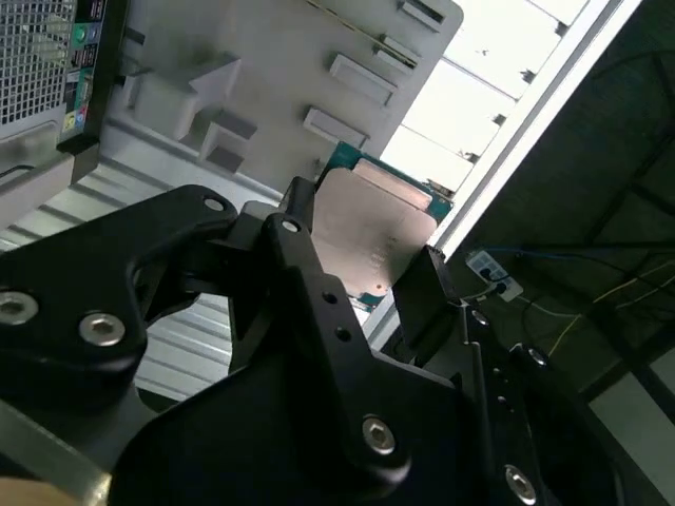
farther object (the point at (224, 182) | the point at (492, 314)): the point at (492, 314)
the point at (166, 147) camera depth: 15 inches
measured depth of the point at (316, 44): 13 inches
